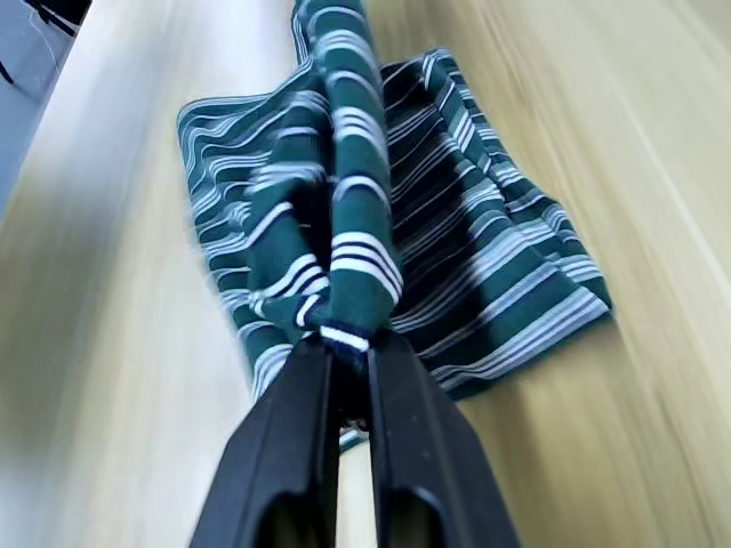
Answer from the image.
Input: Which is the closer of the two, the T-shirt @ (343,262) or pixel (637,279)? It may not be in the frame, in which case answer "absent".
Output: T-shirt @ (343,262)
